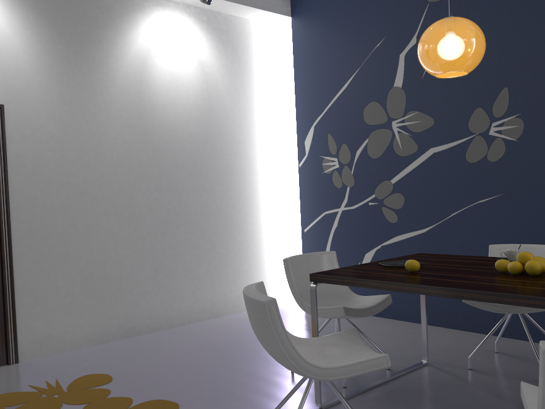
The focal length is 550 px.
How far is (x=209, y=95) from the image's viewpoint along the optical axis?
5.67 meters

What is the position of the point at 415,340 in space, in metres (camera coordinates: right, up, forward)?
(1.17, -1.11, 4.50)

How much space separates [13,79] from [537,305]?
407cm

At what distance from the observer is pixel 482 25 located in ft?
14.7

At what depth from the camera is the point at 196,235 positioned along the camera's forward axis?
553 centimetres

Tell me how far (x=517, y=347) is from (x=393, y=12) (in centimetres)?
310

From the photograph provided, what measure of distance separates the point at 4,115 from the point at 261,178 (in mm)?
2718

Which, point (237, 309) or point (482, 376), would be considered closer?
point (482, 376)

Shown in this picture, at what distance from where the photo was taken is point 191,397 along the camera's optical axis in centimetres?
342

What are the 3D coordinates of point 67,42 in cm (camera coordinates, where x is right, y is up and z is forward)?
(-176, 139, 468)

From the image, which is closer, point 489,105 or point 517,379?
point 517,379

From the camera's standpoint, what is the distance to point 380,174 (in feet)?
17.3

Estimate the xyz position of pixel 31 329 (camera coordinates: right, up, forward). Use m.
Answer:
(-1.96, -1.02, 4.43)

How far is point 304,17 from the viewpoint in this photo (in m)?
5.92

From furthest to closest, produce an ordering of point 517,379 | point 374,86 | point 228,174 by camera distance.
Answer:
point 228,174 > point 374,86 > point 517,379

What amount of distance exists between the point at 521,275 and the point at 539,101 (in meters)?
2.00

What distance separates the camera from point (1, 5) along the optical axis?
4329 mm

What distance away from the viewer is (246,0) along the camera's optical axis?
564cm

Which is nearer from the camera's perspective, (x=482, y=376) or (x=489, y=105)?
(x=482, y=376)

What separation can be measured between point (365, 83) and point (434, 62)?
2443 millimetres

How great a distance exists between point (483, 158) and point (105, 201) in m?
3.26

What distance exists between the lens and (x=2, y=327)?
4.30 m

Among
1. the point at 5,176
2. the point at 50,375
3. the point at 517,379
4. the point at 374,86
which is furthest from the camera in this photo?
the point at 374,86
